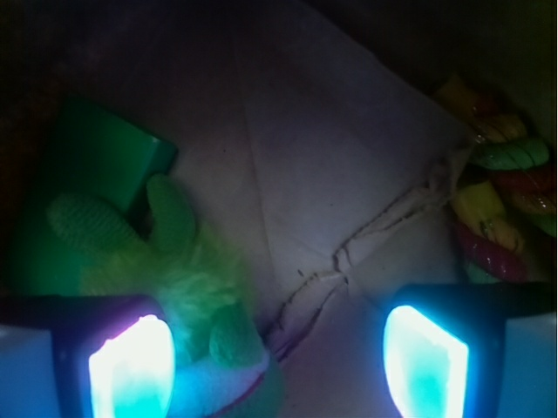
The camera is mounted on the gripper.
depth of the dark green block seen at (96, 165):
0.080 meters
the spot at (366, 117) distance to camera:
0.087 meters
the spot at (296, 198) z-depth:
0.091 meters
